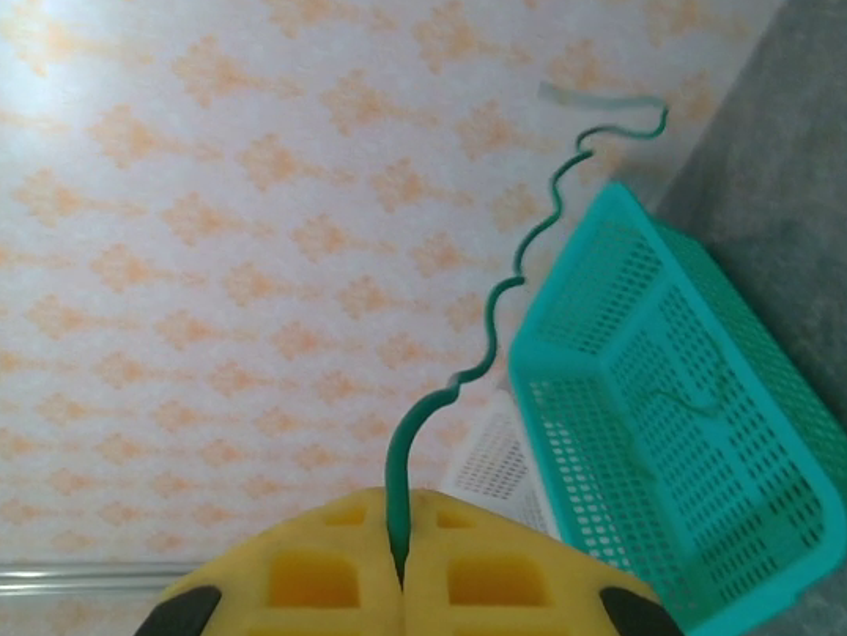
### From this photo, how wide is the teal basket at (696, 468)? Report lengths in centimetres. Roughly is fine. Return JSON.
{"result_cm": 25}

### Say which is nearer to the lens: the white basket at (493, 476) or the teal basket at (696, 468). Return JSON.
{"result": "teal basket"}

